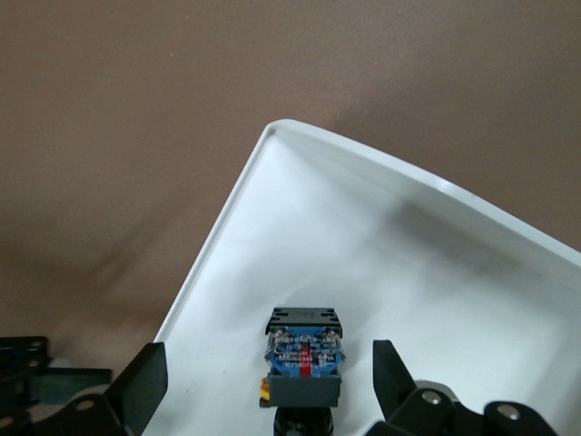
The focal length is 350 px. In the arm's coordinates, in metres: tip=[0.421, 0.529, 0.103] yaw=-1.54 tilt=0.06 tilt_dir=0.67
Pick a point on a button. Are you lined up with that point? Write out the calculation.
Button: at (265, 395)
Spot straight below the gripper: (269, 347)
Offset right in the image ~ -0.003 m
Offset up in the image ~ -0.023 m
Image right, in the arm's axes = (cos(yaw), sin(yaw)) = (cos(-1.54), sin(-1.54)) = (0.031, -1.000)
Image up, in the arm's axes = (-sin(yaw), cos(yaw)) = (1.000, 0.031)
Move = offset right * image right + offset up * image up = -0.003 * (0.031, -1.000) + (-0.023) * (1.000, 0.031) = (-0.023, 0.002) m
Target = tip + move = (0.421, 0.529) + (-0.023, 0.002) = (0.398, 0.531) m
Distance to move = sqrt((-0.023)**2 + 0.002**2) = 0.023 m
Lined up (within 0.02 m)? 0.023 >= 0.02, so no
